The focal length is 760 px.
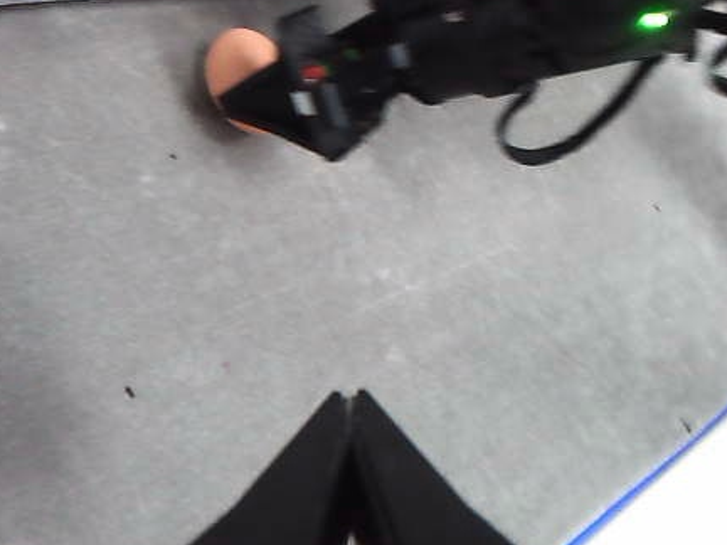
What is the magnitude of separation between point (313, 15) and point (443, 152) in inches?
6.12

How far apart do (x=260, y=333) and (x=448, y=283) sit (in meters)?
0.119

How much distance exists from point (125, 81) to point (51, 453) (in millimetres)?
188

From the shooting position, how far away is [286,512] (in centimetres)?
8.6

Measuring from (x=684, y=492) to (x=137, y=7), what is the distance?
40.2 centimetres

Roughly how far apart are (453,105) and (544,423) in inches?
8.26

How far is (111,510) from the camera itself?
0.294m

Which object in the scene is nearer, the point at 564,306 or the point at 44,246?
the point at 44,246

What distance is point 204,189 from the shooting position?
376mm

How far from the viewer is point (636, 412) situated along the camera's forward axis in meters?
0.445

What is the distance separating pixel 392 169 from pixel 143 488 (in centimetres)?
22.6

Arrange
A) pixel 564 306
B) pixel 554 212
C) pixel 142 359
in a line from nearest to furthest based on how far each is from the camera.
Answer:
pixel 142 359 < pixel 564 306 < pixel 554 212

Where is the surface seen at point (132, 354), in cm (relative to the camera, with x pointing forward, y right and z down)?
(32.3, -9.7, 3.4)

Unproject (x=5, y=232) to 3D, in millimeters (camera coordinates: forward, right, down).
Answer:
(320, -150, -17)

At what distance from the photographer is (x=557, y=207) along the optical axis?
0.497m

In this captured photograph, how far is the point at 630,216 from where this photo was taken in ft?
1.738

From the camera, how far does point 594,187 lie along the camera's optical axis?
0.525m

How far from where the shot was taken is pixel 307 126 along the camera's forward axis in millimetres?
338

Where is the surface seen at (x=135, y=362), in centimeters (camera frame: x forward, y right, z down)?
(32.3, -9.6, 3.8)

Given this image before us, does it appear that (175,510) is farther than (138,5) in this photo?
No

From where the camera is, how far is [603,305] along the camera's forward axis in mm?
474

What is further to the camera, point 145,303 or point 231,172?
point 231,172

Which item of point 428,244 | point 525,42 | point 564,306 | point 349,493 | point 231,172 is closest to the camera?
point 349,493
